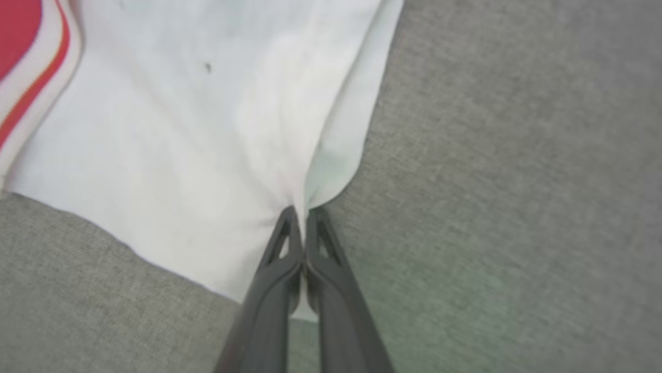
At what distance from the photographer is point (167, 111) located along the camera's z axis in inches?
3.95

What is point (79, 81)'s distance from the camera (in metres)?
0.10

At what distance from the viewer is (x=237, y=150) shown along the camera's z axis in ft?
0.33

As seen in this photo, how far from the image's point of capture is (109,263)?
9.8cm

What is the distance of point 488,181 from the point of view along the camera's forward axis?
0.10 meters

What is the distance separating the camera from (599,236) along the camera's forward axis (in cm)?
10.5

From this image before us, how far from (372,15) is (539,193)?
75 mm

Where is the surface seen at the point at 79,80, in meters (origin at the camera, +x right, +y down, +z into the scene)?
(-0.082, -0.035, 0.099)

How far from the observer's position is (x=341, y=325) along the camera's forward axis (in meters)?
0.06

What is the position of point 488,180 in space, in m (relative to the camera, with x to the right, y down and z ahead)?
(0.048, -0.002, 0.104)

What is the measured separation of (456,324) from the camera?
0.333ft

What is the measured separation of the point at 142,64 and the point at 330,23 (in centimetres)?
6.2

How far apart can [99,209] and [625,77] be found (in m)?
0.17

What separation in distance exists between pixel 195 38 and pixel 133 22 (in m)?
0.02

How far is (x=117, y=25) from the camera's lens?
9.9 centimetres

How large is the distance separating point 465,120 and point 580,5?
0.06 meters

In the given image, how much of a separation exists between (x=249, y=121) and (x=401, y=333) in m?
0.08

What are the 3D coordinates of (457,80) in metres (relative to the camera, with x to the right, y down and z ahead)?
(0.039, -0.033, 0.105)
